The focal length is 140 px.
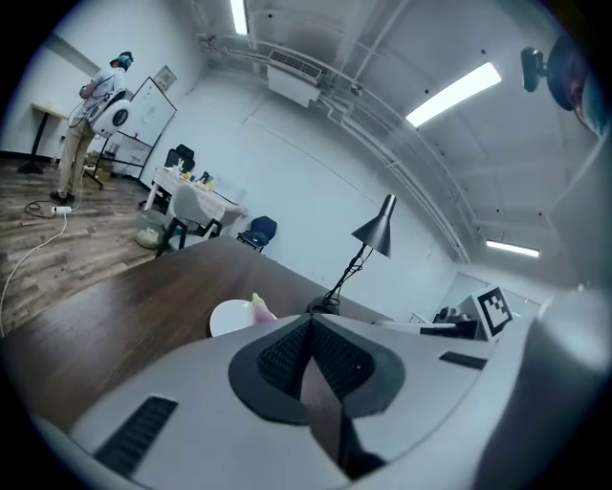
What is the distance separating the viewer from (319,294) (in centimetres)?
65.1

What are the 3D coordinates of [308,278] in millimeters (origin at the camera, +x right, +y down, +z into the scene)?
(2, 635, 2687)

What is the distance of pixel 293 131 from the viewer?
2.28 m

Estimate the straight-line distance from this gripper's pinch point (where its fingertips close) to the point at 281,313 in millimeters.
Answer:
299

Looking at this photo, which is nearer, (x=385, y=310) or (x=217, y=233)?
(x=217, y=233)

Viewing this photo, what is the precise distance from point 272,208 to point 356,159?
1879mm

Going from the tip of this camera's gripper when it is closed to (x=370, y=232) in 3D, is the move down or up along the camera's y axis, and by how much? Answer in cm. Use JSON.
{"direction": "up", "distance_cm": 9.1}

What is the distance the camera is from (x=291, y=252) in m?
2.57

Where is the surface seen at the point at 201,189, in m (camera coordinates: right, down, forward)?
(-1.200, -0.612, 1.354)

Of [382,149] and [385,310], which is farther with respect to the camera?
[385,310]

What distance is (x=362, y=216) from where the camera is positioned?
268.7 cm

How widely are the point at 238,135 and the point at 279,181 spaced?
1.22m

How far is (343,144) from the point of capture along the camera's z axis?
2449 millimetres

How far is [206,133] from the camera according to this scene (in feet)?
6.59

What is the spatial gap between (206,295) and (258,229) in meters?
2.11

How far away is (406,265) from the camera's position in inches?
118.93

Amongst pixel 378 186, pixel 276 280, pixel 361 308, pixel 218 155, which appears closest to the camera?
pixel 276 280

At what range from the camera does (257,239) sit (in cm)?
213.3

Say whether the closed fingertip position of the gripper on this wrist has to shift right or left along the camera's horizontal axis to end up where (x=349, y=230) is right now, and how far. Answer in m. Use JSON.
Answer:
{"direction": "right", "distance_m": 0.774}

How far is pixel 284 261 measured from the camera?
8.454 feet

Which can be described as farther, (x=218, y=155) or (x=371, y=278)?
(x=371, y=278)

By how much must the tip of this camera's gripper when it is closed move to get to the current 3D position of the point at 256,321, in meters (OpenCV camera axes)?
(-0.110, 0.098, 0.148)

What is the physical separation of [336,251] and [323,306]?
7.366ft

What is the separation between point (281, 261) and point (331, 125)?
2807mm

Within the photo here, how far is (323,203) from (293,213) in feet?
1.91

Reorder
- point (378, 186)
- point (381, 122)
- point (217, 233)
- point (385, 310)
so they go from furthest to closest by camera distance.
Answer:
1. point (385, 310)
2. point (378, 186)
3. point (381, 122)
4. point (217, 233)

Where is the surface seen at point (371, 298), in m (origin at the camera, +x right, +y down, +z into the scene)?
(1.410, 1.200, 2.976)
